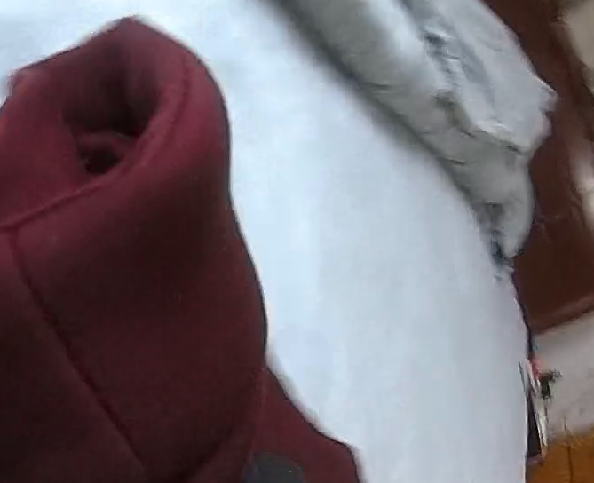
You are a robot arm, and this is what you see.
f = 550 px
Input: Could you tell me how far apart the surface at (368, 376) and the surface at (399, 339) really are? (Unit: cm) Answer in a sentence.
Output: The real-world distance between the surface at (368, 376) and the surface at (399, 339) is approximately 13.0 centimetres.
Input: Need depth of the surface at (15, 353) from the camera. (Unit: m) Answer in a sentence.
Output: In camera coordinates, the surface at (15, 353) has a depth of 0.059 metres.
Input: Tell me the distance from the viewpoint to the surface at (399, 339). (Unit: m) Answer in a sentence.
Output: From the lens, the surface at (399, 339) is about 0.569 metres away.
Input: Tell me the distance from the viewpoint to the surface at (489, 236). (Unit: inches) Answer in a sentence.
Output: Along the camera's viewing axis, the surface at (489, 236) is 61.1 inches out.
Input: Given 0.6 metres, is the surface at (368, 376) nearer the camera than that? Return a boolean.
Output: True
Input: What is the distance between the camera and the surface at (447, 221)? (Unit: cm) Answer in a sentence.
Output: The surface at (447, 221) sits 108.0 centimetres from the camera.
